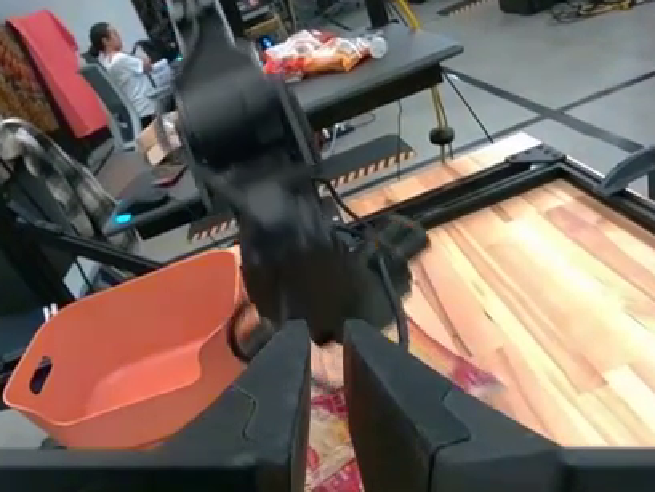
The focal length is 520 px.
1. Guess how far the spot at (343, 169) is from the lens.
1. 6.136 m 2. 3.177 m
2.
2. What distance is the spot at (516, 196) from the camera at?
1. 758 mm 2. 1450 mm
1.
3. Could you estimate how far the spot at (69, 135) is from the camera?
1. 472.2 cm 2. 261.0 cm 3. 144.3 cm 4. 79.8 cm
1.
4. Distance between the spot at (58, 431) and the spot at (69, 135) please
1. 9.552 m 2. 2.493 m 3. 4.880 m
3.
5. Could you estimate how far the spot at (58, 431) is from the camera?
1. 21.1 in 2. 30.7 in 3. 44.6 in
1.
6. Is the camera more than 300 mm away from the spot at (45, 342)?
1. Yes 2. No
1.
